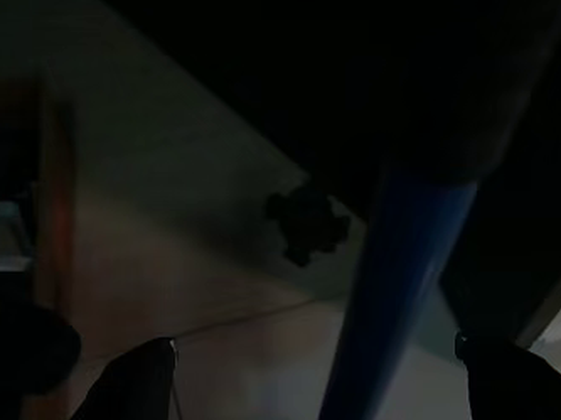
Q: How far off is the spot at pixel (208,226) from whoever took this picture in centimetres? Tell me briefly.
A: It's 84.8 centimetres away.
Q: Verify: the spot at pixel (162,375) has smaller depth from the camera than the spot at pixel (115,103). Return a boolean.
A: True
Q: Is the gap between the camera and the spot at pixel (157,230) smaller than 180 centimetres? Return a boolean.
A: True
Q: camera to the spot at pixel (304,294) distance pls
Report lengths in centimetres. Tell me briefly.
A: It's 80.1 centimetres away.
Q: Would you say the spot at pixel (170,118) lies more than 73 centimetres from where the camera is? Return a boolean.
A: True
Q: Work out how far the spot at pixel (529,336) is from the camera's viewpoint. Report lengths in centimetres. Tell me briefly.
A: About 66.3 centimetres.
